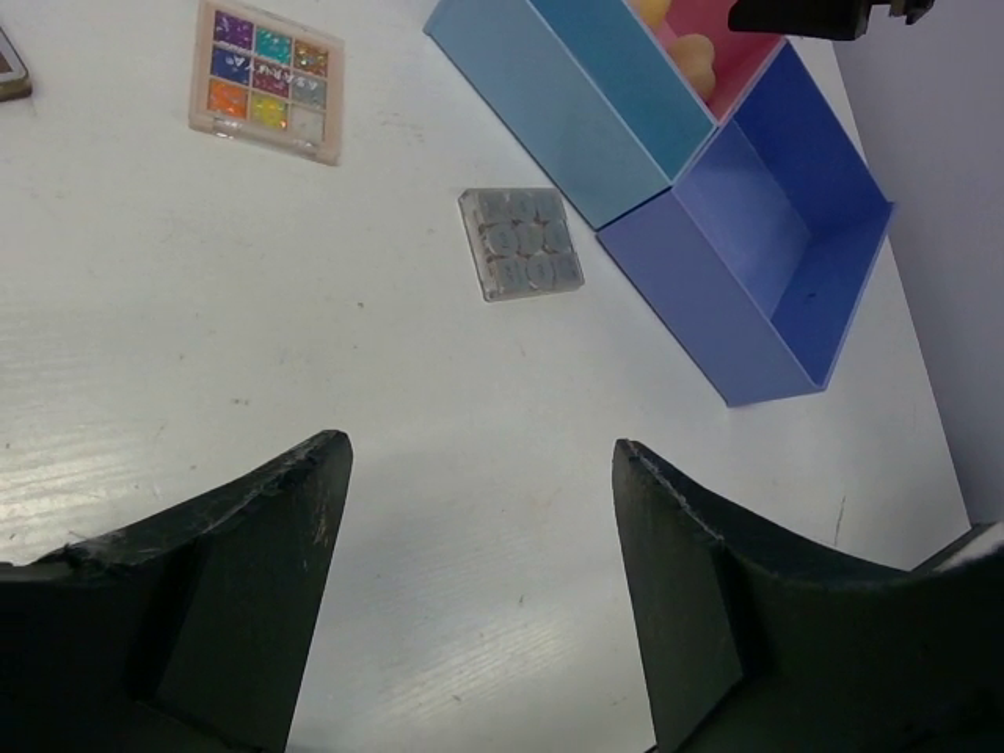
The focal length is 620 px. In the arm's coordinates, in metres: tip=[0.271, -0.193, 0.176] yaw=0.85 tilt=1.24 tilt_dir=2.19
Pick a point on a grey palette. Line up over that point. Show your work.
Grey palette: pixel (518, 226)
Going straight down, the gripper lands at: (294, 502)
Gap right in the image ≈ 0.111 m
Gap up in the image ≈ 0.168 m
Image right, in the arm's axes = (cos(yaw), sin(yaw)) = (cos(0.85), sin(0.85)) = (0.660, 0.751)
Image up, in the arm's axes = (-sin(yaw), cos(yaw)) = (-0.751, 0.660)
Move = gap right × image right + gap up × image up = 0.111 × (0.660, 0.751) + 0.168 × (-0.751, 0.660) = (-0.053, 0.194) m
Target = tip + move = (0.271, -0.193) + (-0.053, 0.194) = (0.218, 0.001) m
Length of the move = √((-0.053)² + 0.194²) = 0.201 m
Lined up before moving (within 0.02 m)? 0.201 ≥ 0.02, so no
